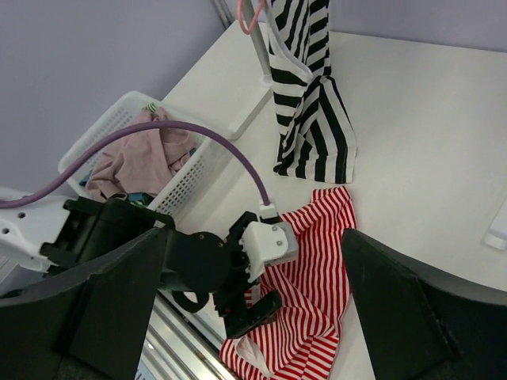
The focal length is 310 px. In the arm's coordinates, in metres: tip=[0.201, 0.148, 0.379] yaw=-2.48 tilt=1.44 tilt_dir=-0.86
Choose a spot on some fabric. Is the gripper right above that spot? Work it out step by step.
Fabric: at (298, 344)
Spot straight below the gripper: (344, 335)
Error right in the picture ≈ -0.059 m
Error up in the picture ≈ -0.014 m
Picture right, in the arm's axes = (cos(yaw), sin(yaw)) = (cos(-2.48), sin(-2.48)) = (-0.789, -0.614)
Picture up, in the arm's axes = (-sin(yaw), cos(yaw)) = (0.614, -0.789)
Move = error right × picture right + error up × picture up = -0.059 × (-0.789, -0.614) + (-0.014) × (0.614, -0.789) = (0.038, 0.047) m
New position = tip + move = (0.201, 0.148) + (0.038, 0.047) = (0.239, 0.195) m
Distance to move = √(0.038² + 0.047²) = 0.060 m
Lined up (within 0.02 m)? 0.060 ≥ 0.02, so no
